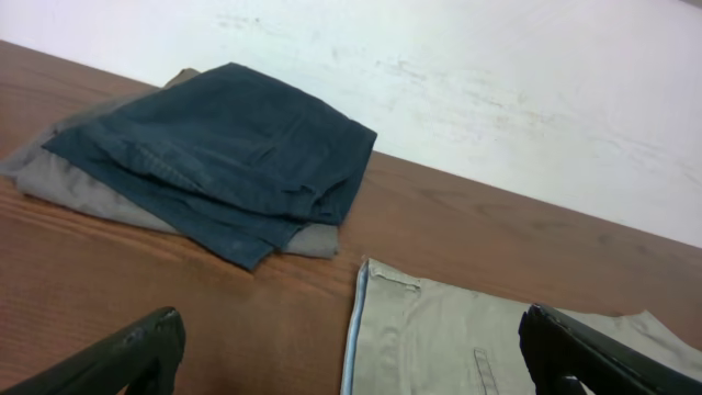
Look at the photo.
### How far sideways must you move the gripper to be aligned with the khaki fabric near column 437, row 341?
0.074 metres to the right

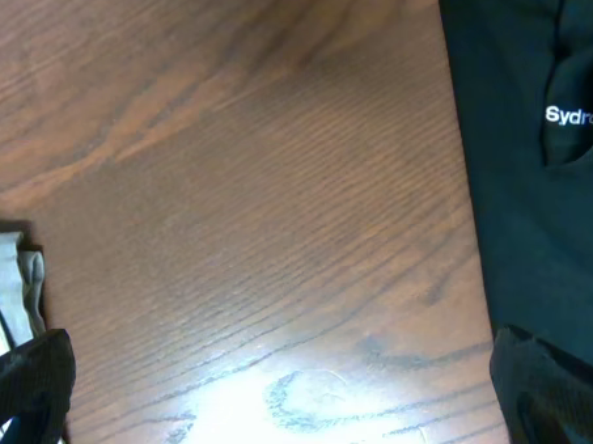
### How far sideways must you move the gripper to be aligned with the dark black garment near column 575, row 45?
0.181 metres to the right

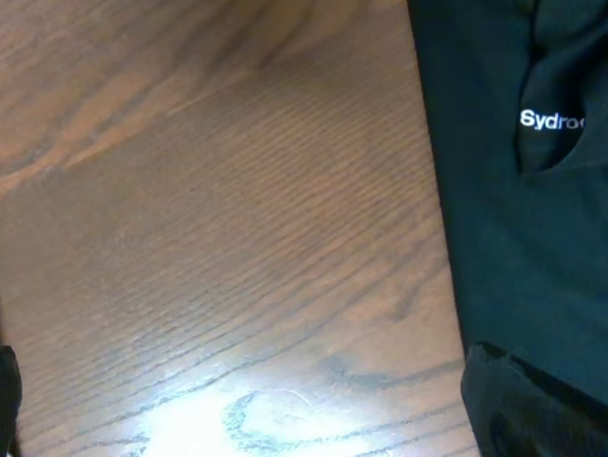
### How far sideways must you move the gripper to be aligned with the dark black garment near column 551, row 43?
0.181 metres to the right

